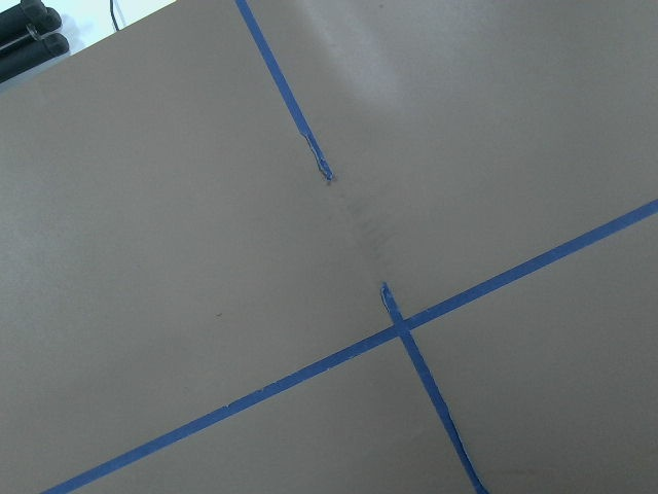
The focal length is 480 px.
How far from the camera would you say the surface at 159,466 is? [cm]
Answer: 42.1 centimeters.
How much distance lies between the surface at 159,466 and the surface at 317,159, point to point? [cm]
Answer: 31.0 centimeters.
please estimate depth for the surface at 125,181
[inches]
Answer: 18.6 inches.
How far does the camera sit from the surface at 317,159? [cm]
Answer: 44.9 centimeters.
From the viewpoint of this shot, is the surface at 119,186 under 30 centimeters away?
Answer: Nope.
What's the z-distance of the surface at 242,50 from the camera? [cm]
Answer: 47.9 centimeters.
